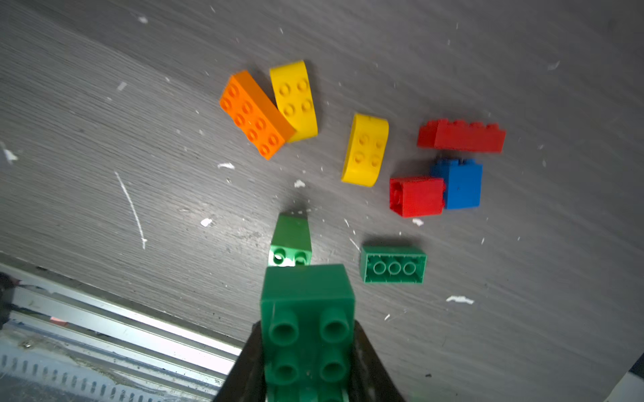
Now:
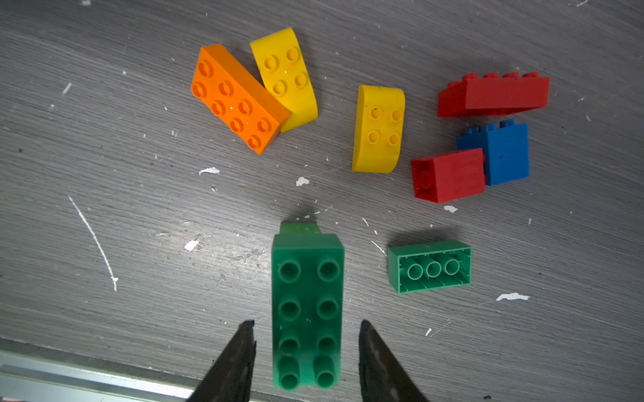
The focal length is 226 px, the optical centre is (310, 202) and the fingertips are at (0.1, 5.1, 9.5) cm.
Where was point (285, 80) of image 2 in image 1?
[294, 104]
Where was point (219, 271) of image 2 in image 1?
[226, 245]
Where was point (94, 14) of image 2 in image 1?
[148, 30]
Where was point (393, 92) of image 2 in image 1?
[380, 123]
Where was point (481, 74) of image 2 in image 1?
[452, 119]
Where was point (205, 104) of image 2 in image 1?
[229, 115]
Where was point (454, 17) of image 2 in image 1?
[440, 65]
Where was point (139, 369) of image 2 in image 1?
[156, 311]
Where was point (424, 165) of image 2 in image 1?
[397, 186]
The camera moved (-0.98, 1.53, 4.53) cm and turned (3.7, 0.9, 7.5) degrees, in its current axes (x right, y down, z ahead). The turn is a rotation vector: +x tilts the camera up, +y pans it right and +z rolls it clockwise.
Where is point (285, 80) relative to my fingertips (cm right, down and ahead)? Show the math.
In image 1: (294, 104)
Lens distortion: small
Without the rotation = (294, 104) rotated by (-3.7, -0.9, -7.5) degrees = (279, 124)
Parallax in y = 124 - 80 = 44 px
Pixels from centre = 124 - 202 = -78 px
Depth = (focal length × move down - pixels from centre × move ahead) / parallax = (226 × 1.53 - (-78) × 4.53) / 44 = (345.78 - (-353.34)) / 44 = 699.12 / 44 = 15.9 cm
Right of the camera ≈ -1.7 cm
Down from the camera ≈ -8.1 cm
From the fingertips = (right, down, depth) - fingertips = (-1.7, -8.1, 15.9) - (0.1, 5.1, 9.5) = (-1.8, -13.2, 6.4) cm
Would closing now pinch that exact spot? no
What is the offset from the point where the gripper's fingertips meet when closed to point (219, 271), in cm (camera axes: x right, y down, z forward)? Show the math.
In image 1: (226, 245)
Lens distortion: small
Without the rotation = (226, 245) rotated by (-3.7, -0.9, -7.5) degrees = (228, 272)
Parallax in x = 228 - 219 = 9 px, too small to triangulate
Depth by eye ≈ 19.4 cm
Right of the camera ≈ -7.8 cm
Down from the camera ≈ 5.5 cm
From the fingertips = (right, down, depth) - fingertips = (-7.8, 5.5, 19.4) - (0.1, 5.1, 9.5) = (-7.9, 0.4, 9.9) cm
Would closing now pinch that exact spot? no
